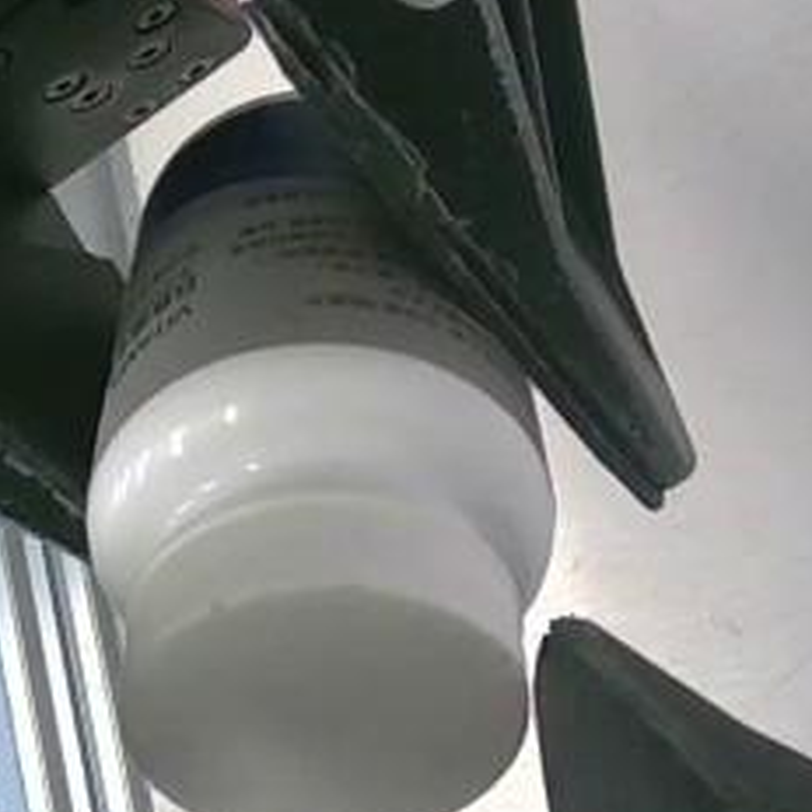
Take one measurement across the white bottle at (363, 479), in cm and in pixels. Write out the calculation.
Physical size ~ 4.7 cm
Endpoints: (104, 444), (554, 506)
Size in the image = sqrt((554 - 104)**2 + (506 - 444)**2) = 454 px
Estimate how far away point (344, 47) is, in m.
0.121
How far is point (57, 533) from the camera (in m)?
0.165
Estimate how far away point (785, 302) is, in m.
0.302
